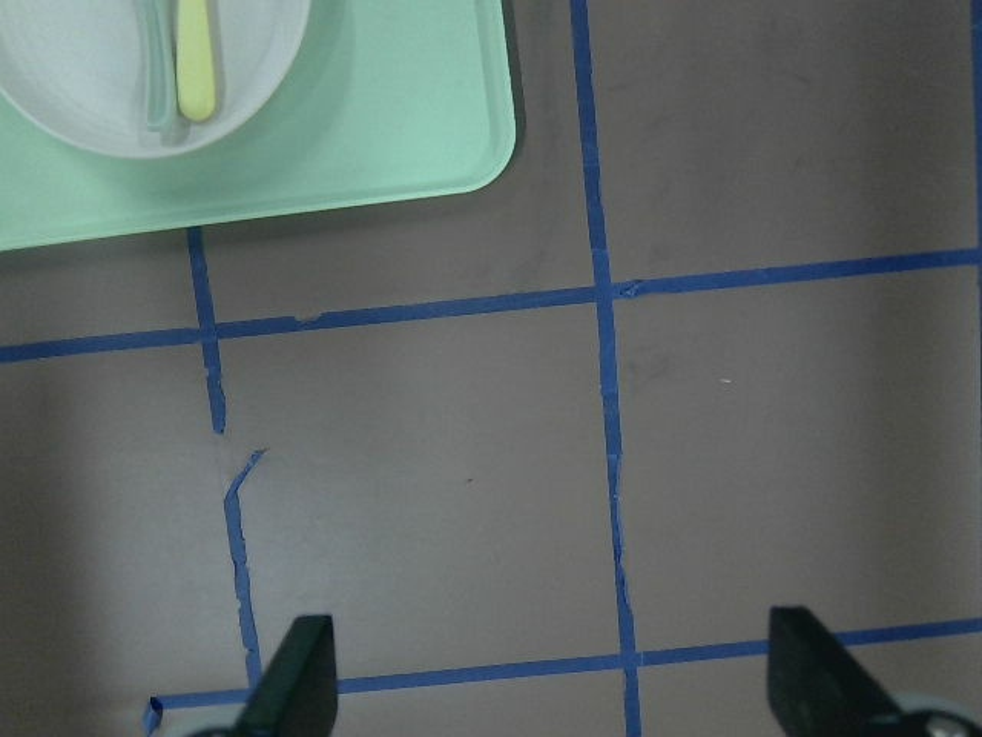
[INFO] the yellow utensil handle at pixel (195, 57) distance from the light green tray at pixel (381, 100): 0.108 meters
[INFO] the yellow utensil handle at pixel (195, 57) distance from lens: 0.407 meters
